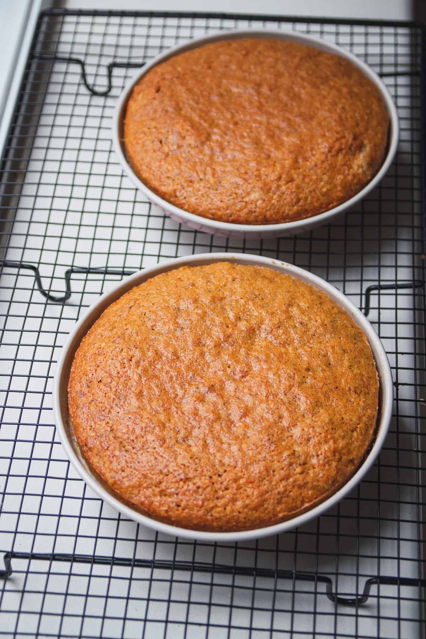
Query: i wonder if the cake in pan seen at column 224, row 397 is wider than 10 cm
Result: Yes
Query: Planning a pinch grasp on the round cake pan seen at column 201, row 260: how wide is it?
Result: 21.6 cm
Query: Distance of the cake in pan seen at column 224, row 397 from the lens?
Result: 58.4 cm
